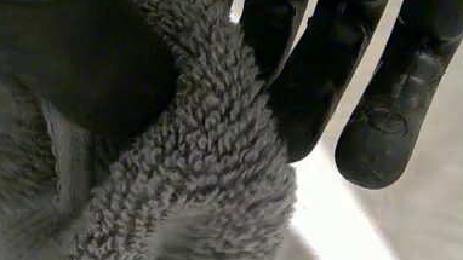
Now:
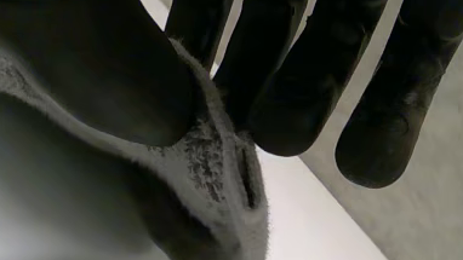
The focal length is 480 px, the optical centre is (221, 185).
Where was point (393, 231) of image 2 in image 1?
out of view
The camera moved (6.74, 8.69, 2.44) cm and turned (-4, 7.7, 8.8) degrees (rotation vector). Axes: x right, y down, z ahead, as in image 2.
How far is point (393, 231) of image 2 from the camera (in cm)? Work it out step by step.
Same point in image 1: out of view, so can't triangulate
Estimated depth: about 61.9 cm
